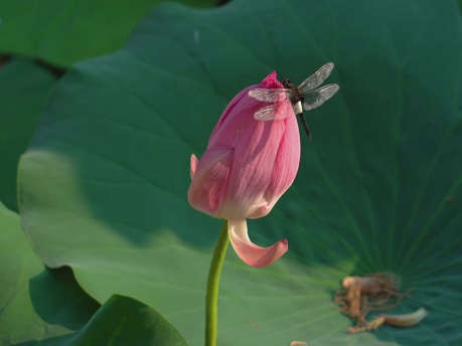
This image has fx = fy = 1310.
> i need the depth for the transparent wing at x=270, y=95
Measure in centimetres. Number only.
84.5
> What is the longest measurement of the pink lotus bud (centimetres)? Number only.
11.9
> Determine the physical width of the pink lotus bud. Measure in centimetres. Number only.
6.9
> So how far is the pink lotus bud at x=247, y=170 from the transparent wing at x=270, y=95 (centimetres)? Number only.
5.4
